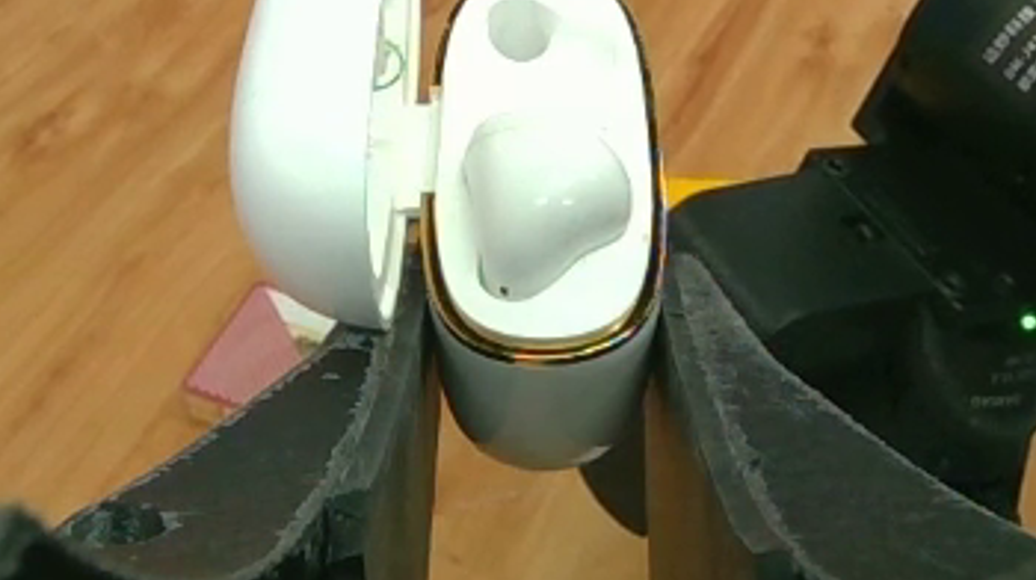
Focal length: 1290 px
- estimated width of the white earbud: 1.5 centimetres
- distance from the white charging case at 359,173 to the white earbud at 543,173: 1.8 centimetres
